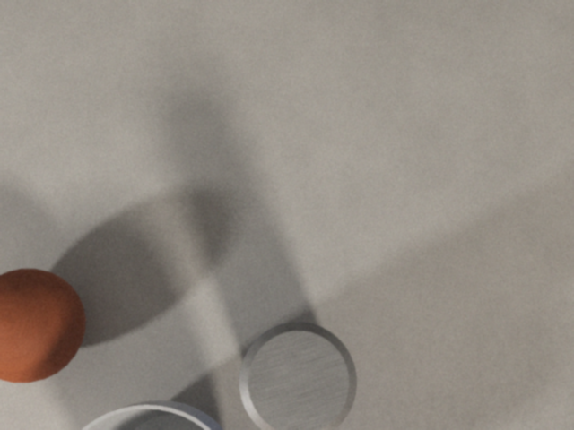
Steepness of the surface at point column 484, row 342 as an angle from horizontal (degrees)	0
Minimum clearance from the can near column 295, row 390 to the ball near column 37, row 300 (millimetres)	99
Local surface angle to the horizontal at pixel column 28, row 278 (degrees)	55
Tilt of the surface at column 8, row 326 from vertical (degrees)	84
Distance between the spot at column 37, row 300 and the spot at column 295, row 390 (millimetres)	164
